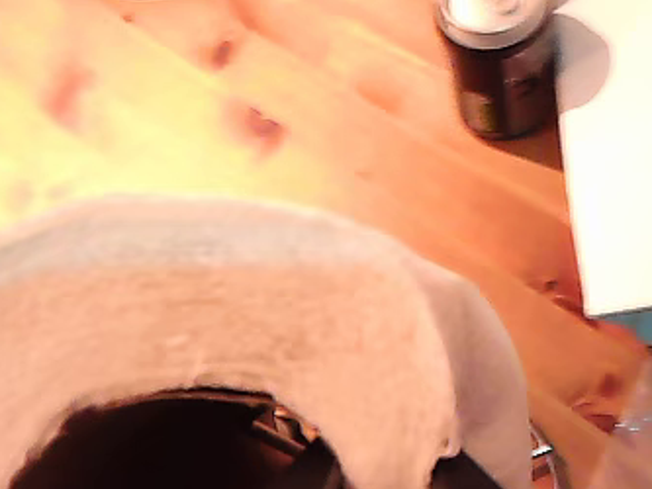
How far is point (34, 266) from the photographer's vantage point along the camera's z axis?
0.112 metres

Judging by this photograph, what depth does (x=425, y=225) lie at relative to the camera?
0.566m

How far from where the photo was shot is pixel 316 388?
0.360 ft

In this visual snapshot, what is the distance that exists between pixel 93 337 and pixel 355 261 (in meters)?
0.034

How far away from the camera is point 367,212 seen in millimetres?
580

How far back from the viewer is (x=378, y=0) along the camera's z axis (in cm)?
64.3

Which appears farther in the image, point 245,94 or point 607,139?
point 245,94

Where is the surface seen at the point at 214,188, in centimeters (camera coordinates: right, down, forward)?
(-7.7, -3.8, 61.6)

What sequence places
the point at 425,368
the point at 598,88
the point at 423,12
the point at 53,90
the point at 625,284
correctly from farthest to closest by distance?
the point at 53,90 → the point at 423,12 → the point at 598,88 → the point at 625,284 → the point at 425,368

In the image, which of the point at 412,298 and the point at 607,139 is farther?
the point at 607,139

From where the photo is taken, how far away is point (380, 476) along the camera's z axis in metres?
0.110

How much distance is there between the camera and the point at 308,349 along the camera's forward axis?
0.360 feet

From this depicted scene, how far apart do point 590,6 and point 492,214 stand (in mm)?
136

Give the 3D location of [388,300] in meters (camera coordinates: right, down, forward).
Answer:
(0.008, 0.007, 0.109)

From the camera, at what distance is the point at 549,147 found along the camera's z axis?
0.566 metres

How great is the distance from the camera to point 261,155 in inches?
24.28

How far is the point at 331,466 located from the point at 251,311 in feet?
0.076

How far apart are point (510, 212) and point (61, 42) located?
37.8cm

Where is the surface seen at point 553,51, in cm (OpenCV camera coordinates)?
(13.1, -11.1, 51.0)

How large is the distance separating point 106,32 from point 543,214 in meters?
0.366

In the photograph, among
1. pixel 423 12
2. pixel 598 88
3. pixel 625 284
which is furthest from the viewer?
pixel 423 12

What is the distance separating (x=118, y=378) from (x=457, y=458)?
0.045 meters

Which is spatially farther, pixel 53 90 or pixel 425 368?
pixel 53 90
